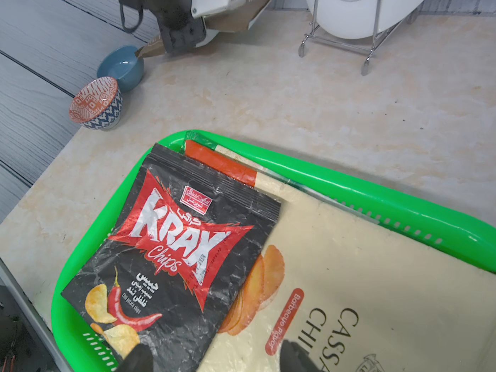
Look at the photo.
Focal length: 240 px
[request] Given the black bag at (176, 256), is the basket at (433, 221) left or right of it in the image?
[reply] right
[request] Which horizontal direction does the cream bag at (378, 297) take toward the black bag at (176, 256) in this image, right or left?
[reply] left
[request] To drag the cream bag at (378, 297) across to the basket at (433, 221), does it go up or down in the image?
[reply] up
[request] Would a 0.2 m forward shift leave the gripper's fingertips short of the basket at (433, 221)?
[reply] Nope.
